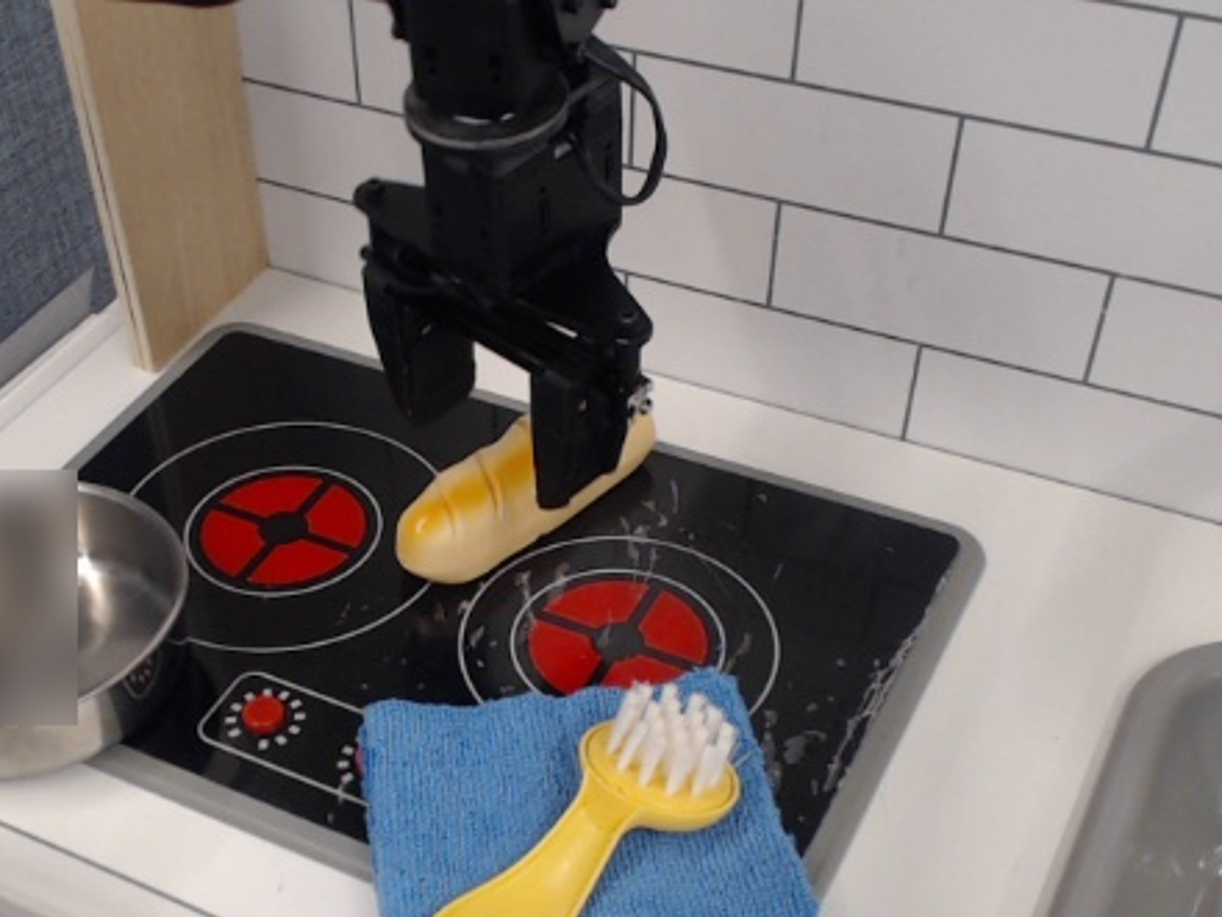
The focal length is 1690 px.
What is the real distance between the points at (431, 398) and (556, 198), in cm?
8.8
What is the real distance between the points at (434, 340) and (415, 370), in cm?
1.0
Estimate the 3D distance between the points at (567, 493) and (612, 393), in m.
0.036
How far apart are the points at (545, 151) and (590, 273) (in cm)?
3.4
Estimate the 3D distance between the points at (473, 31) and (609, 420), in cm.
10.4
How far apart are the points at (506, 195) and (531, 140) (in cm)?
1.6
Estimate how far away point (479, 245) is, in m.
0.424
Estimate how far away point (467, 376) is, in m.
0.502
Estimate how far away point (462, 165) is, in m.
0.410
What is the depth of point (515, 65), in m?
0.388
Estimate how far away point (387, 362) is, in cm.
48.4
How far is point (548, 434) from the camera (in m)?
0.442
